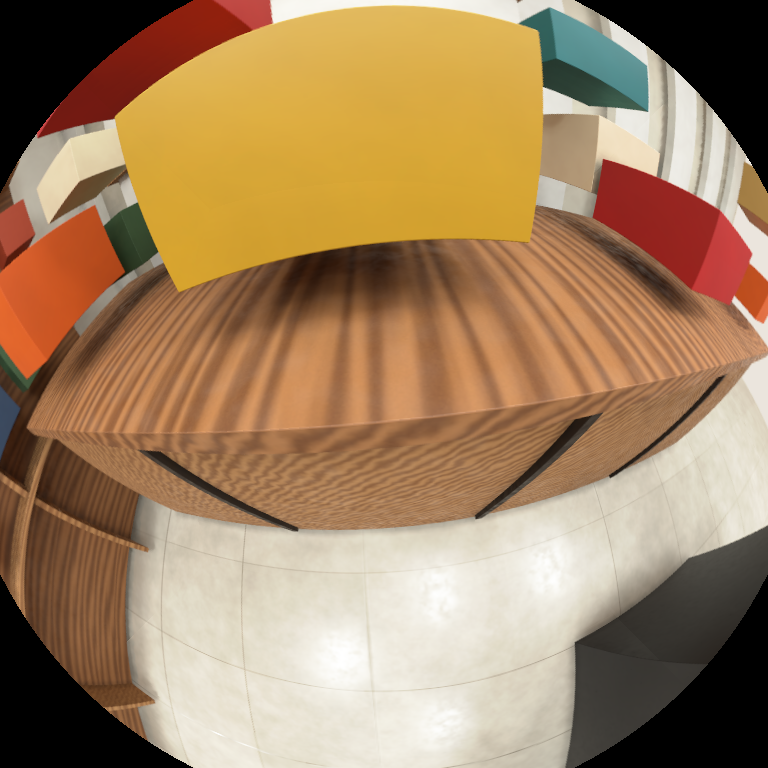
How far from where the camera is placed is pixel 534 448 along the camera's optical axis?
0.42 m

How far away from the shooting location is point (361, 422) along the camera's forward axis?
0.675 ft

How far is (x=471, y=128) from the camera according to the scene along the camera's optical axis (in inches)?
4.58

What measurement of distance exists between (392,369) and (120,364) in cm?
53.6

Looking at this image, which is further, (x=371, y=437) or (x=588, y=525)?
(x=588, y=525)

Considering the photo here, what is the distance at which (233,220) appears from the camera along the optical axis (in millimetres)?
162

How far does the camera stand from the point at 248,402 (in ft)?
0.75

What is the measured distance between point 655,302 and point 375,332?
59.2cm

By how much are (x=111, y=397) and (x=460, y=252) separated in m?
0.67

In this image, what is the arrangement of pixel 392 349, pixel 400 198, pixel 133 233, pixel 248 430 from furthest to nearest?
pixel 133 233, pixel 392 349, pixel 248 430, pixel 400 198

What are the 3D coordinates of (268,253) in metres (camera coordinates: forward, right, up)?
(0.192, -0.102, 0.115)

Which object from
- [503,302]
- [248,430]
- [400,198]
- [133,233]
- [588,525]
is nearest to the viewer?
[400,198]

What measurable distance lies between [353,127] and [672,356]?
49.4cm

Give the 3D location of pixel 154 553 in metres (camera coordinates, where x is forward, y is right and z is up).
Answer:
(0.854, -1.365, -1.008)

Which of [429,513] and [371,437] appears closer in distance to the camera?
[371,437]

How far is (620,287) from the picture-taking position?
0.33 metres

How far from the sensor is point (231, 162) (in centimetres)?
12.2

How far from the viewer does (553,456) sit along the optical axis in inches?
16.37

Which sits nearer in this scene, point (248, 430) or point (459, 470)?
point (248, 430)

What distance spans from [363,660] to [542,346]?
125.1 cm

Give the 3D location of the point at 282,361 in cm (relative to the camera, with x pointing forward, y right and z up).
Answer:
(26.1, -10.8, 2.4)

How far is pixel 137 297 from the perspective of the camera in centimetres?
57.6

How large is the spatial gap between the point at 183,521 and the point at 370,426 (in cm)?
158.0
